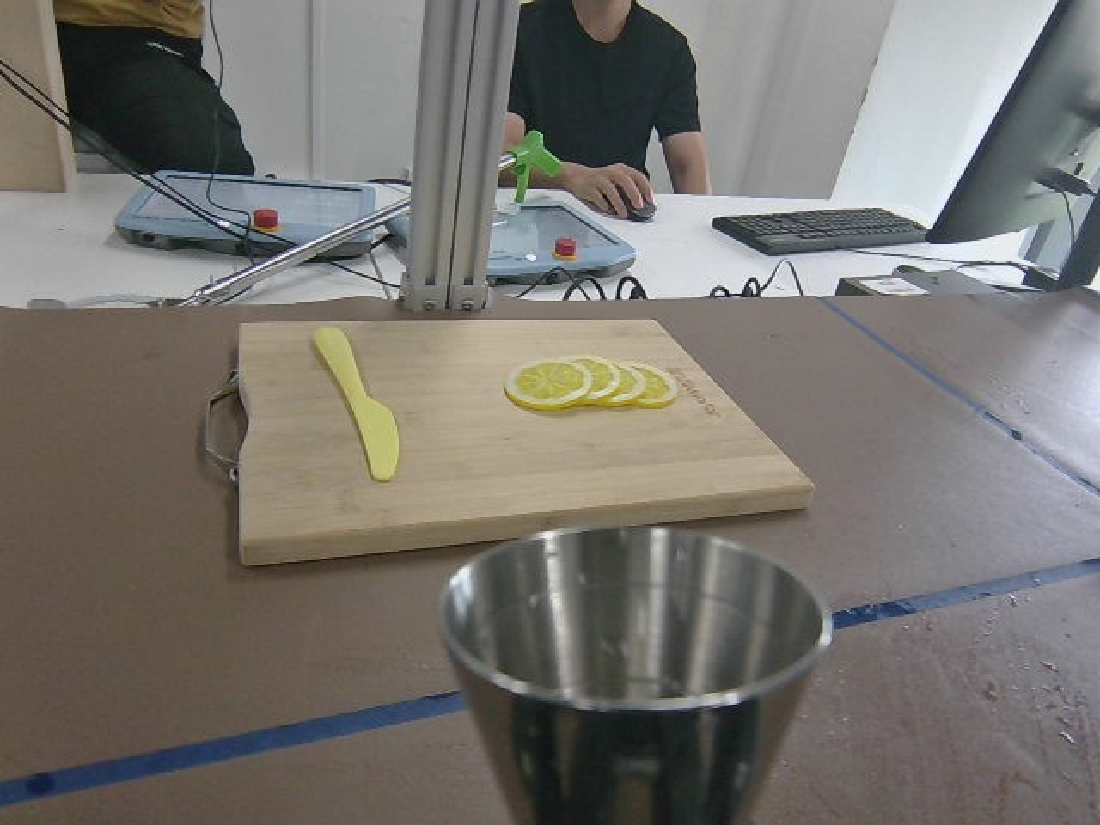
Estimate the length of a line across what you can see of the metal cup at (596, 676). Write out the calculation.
Real span ≈ 4.5 cm
Edge pixels: (458, 676), (806, 676)
Span in the image = 806 - 458 = 348 px
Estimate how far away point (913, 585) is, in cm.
42.5
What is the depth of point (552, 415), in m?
0.488
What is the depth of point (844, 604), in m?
0.406
